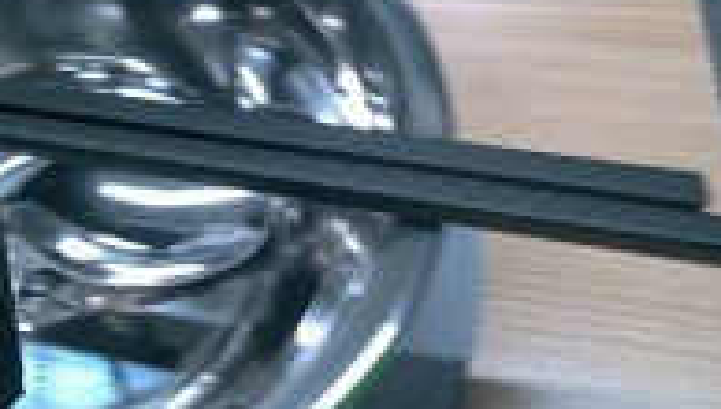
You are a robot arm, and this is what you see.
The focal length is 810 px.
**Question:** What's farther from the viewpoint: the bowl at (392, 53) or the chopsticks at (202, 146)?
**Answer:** The bowl.

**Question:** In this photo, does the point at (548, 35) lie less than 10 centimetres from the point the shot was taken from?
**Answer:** No.

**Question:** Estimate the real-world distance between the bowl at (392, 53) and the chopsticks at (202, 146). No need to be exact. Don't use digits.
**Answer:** Five centimetres.

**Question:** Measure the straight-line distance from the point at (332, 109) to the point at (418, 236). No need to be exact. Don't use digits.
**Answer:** Four centimetres.

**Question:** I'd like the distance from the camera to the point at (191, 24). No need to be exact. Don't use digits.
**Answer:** Seventeen centimetres.

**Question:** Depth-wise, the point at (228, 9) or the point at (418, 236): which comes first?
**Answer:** The point at (418, 236).

